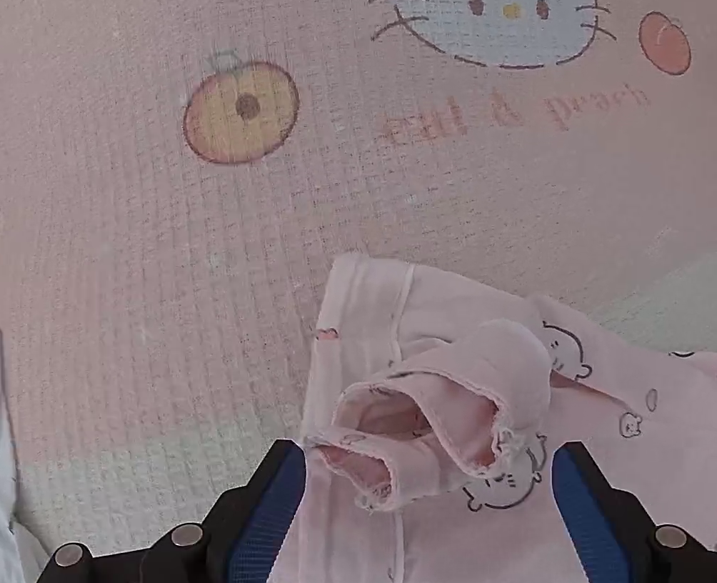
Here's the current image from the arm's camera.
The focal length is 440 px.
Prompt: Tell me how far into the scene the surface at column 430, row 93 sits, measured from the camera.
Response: Around 239 mm

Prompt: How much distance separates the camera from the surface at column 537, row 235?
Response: Around 213 mm

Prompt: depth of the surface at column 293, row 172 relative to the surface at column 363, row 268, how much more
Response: Around 44 mm

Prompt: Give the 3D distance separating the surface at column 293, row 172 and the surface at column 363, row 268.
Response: Around 80 mm

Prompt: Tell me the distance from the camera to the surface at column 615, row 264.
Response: Around 204 mm

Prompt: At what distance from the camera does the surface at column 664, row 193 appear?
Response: Around 224 mm

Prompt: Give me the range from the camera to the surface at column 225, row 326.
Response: Around 200 mm

